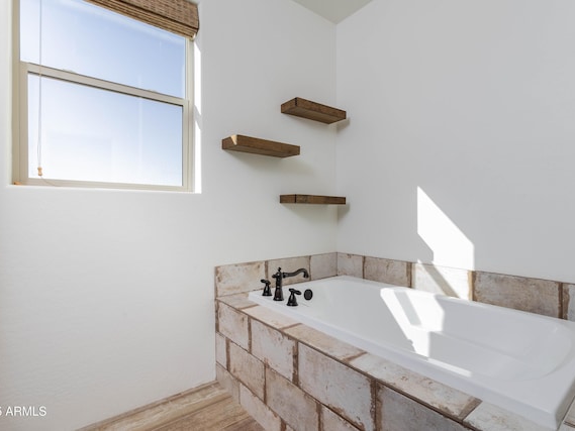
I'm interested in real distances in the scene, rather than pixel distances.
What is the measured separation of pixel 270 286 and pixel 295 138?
1095 mm

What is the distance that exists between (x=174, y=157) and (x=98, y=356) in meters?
1.14

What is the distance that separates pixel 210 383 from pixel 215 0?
7.71ft

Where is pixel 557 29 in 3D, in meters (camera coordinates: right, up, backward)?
(1.30, 0.89, -1.48)

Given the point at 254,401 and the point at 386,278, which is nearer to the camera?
the point at 254,401

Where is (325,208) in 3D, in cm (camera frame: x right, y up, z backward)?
(32, 6, -258)

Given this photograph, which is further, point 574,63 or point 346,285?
point 346,285

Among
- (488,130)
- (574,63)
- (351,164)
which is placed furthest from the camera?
(351,164)

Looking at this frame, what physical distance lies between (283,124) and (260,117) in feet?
0.66

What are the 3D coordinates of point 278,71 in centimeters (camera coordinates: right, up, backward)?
(-6, 104, -227)

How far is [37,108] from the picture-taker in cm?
156

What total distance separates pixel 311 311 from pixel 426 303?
0.71 meters

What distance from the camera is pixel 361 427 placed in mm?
1024

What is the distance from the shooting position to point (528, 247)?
1.58 meters

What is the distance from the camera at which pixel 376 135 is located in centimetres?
232

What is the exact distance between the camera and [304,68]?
2.42m

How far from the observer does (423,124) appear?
2018 mm

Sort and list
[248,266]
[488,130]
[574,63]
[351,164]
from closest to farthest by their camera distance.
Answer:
[574,63] < [488,130] < [248,266] < [351,164]

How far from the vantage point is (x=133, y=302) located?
1.69m

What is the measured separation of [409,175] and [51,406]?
232 cm

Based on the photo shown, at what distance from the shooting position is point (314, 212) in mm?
2500

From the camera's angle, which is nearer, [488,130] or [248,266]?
[488,130]

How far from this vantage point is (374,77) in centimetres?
233
